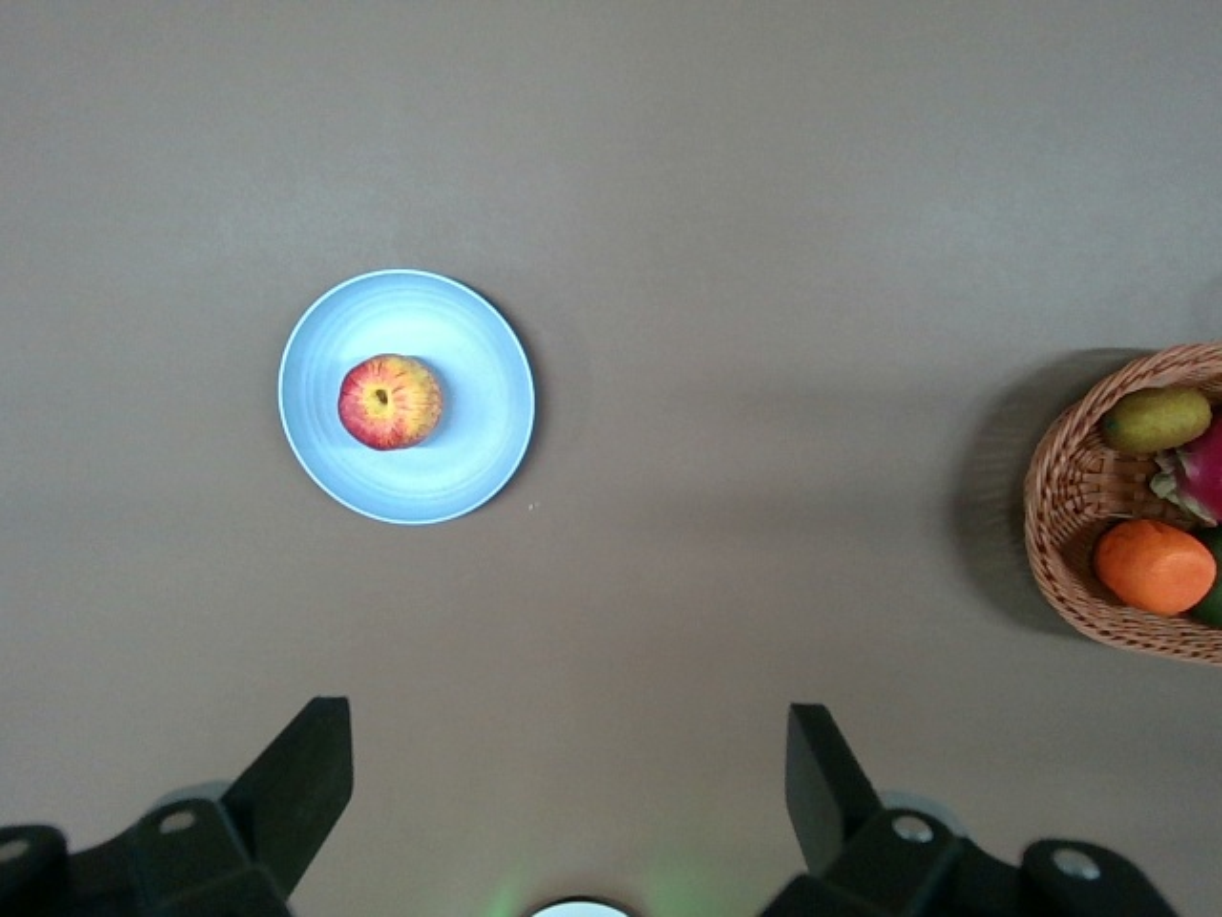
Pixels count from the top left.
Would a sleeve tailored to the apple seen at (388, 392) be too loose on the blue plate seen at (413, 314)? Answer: no
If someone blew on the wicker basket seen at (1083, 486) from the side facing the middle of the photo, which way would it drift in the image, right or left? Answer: right
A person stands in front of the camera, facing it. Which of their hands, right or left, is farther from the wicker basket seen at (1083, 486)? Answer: right
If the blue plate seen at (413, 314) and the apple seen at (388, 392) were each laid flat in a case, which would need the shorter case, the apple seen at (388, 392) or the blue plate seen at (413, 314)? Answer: the apple
